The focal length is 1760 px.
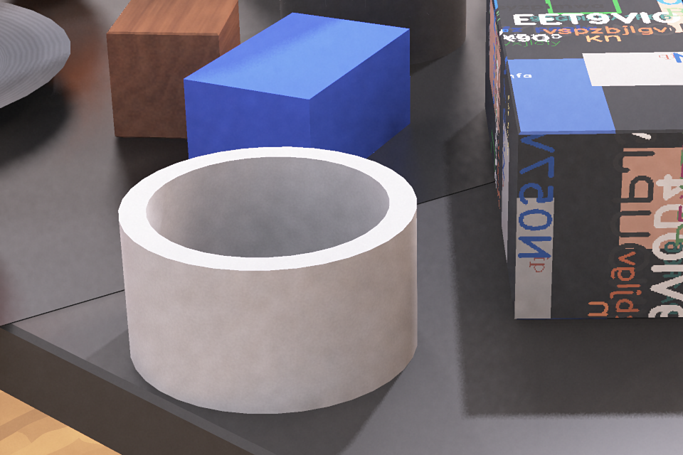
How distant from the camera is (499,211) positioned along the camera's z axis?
2.127 feet

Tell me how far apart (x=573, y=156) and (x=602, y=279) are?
0.045 m

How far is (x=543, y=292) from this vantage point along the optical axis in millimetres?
569

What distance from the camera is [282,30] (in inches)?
28.26

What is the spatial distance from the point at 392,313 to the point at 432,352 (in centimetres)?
3.1

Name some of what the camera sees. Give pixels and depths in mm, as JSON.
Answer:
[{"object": "block", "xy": [303, 89], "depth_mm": 655}]

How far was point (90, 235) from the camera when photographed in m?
0.641

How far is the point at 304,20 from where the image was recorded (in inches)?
28.66

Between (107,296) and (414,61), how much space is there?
0.251m

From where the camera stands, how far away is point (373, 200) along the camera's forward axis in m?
0.567

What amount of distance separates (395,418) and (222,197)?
0.106 meters

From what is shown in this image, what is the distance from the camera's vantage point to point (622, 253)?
0.562 m

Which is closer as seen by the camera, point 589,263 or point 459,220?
point 589,263

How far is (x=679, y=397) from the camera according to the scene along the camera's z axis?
1.734ft

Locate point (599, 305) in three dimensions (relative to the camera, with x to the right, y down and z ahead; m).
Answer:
(0.084, 0.025, 0.571)

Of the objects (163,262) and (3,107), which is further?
(3,107)

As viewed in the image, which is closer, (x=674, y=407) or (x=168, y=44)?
(x=674, y=407)

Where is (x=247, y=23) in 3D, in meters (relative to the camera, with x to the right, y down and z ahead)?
(-0.046, -0.100, 0.857)
